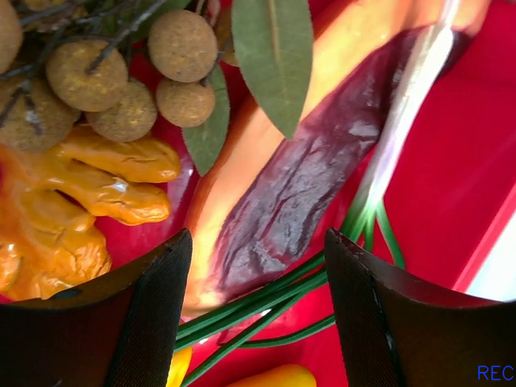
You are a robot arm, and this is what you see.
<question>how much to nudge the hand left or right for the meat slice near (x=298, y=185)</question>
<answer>2.4 cm right.</answer>
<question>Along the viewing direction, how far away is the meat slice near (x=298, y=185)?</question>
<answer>18.3 cm, roughly.</answer>
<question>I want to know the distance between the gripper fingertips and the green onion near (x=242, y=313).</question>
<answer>Looks like 7.5 cm.</answer>
